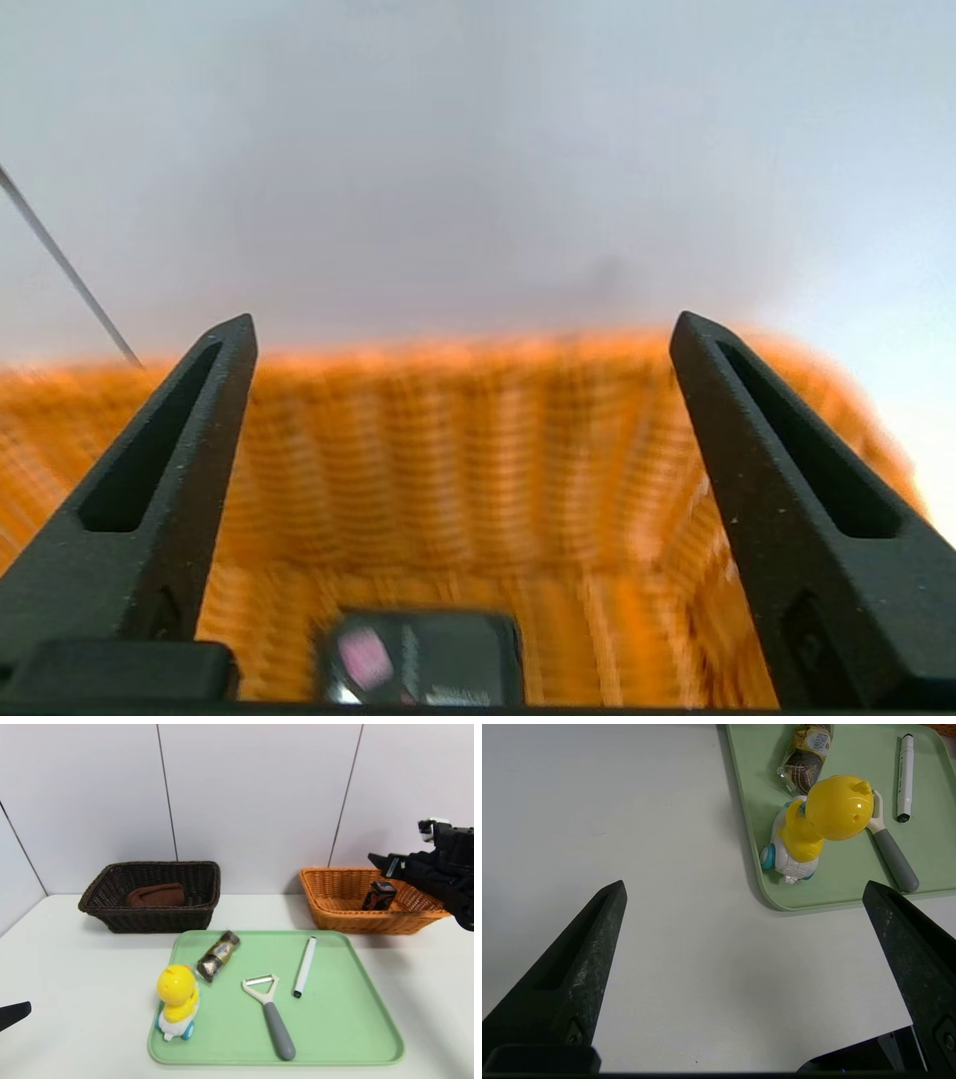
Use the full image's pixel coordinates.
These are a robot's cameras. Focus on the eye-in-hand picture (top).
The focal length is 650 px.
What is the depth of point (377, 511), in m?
0.229
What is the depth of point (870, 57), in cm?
13.6
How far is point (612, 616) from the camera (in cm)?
21.8
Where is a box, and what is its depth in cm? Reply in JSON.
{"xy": [421, 656], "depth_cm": 13.7}
